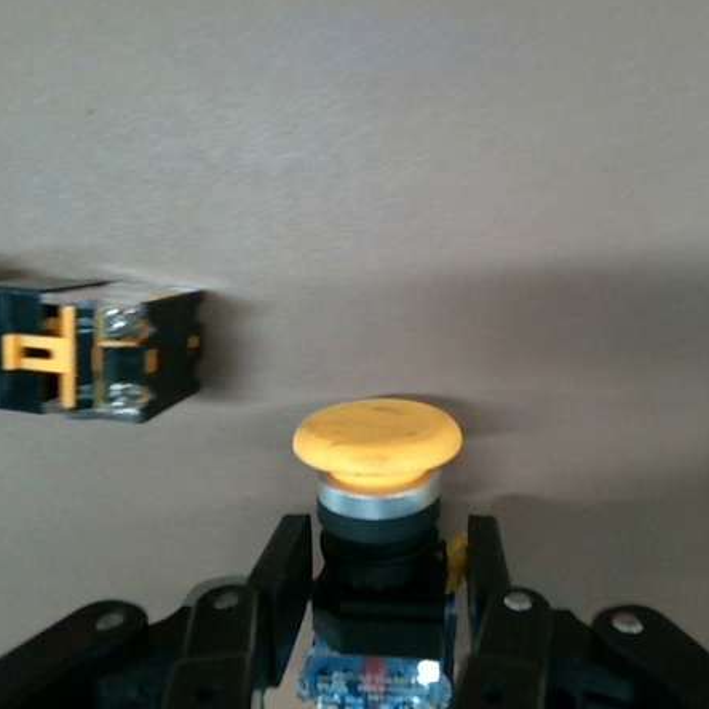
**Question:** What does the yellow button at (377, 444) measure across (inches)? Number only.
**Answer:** 1.5

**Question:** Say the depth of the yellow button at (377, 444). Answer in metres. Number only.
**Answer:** 0.140

